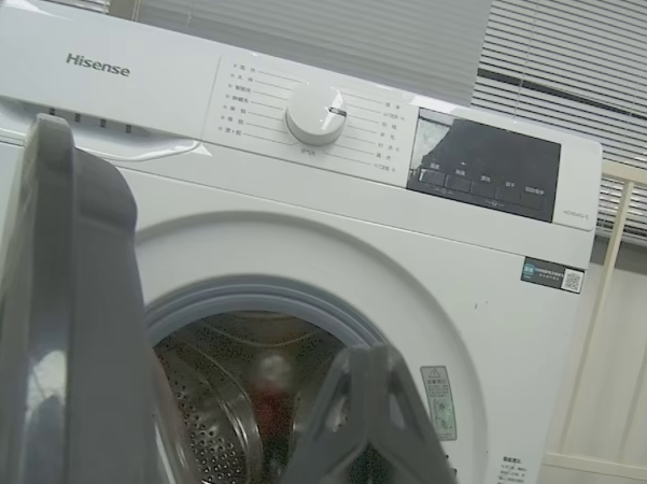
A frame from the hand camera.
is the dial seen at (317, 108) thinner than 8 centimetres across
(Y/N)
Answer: Y.
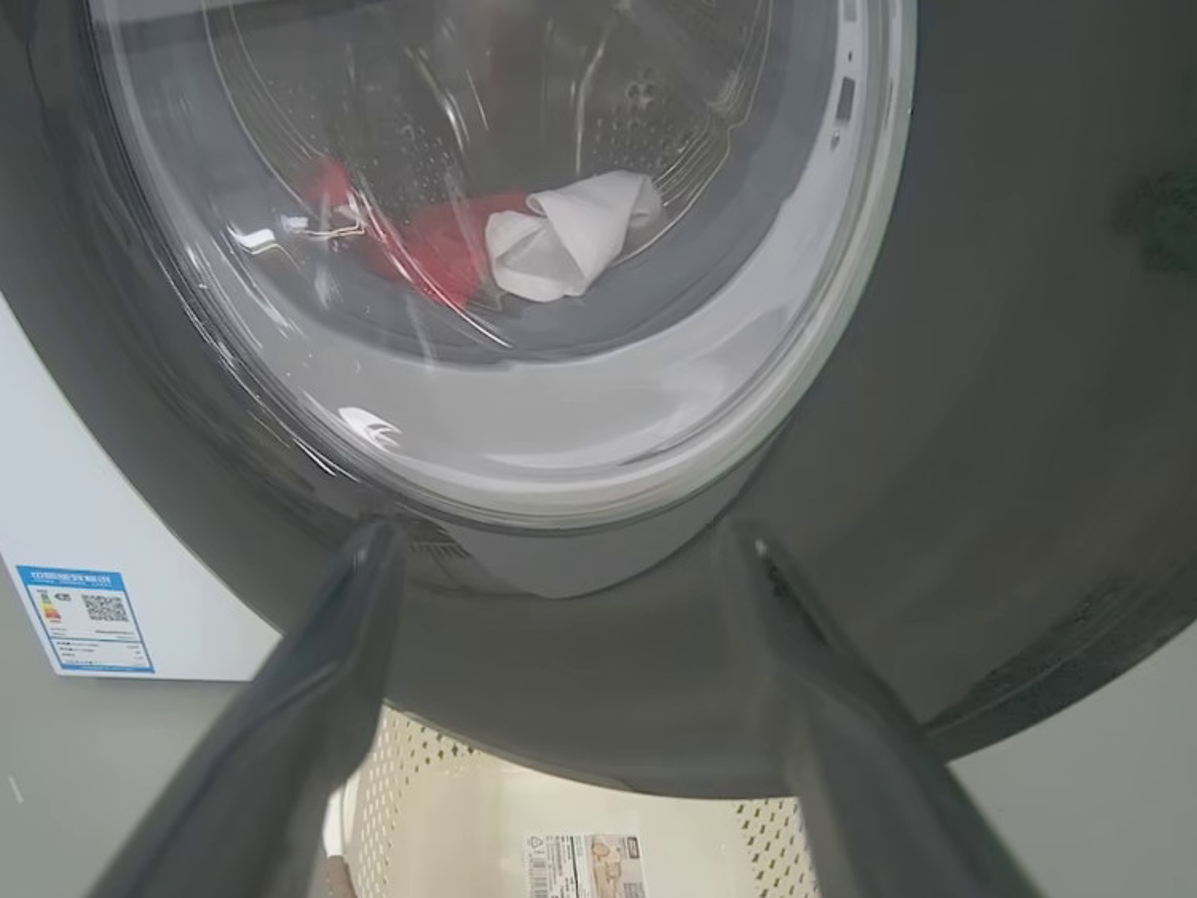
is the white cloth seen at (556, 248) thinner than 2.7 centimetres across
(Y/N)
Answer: N.
